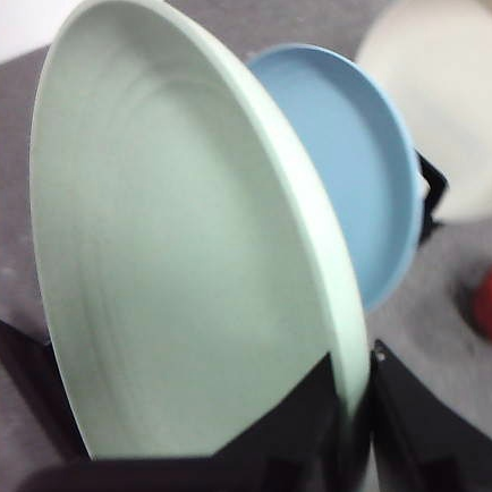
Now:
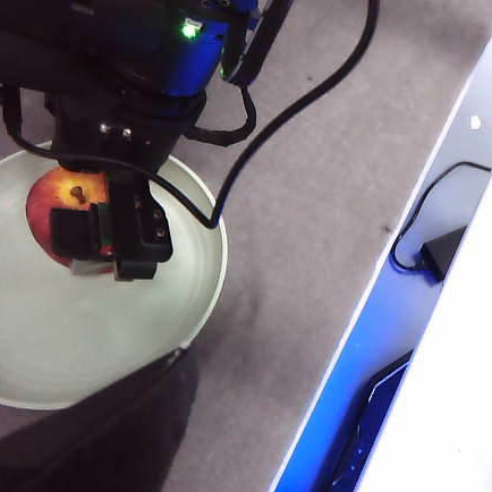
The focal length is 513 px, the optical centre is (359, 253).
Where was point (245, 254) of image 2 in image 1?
out of view
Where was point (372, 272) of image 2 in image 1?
out of view
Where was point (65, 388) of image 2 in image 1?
out of view
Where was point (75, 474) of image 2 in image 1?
on the gripper
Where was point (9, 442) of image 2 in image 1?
on the gripper
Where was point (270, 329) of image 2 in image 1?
out of view
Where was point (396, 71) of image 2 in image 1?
out of view
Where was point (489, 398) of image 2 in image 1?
out of view
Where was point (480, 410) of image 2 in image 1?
out of view
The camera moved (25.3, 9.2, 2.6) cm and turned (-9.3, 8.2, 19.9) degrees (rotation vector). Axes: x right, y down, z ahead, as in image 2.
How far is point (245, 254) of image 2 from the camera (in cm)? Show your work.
Same point in image 1: out of view, so can't triangulate
Depth ≈ 39.1 cm
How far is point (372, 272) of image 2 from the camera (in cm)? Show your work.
Same point in image 1: out of view, so can't triangulate
Depth ≈ 39.5 cm
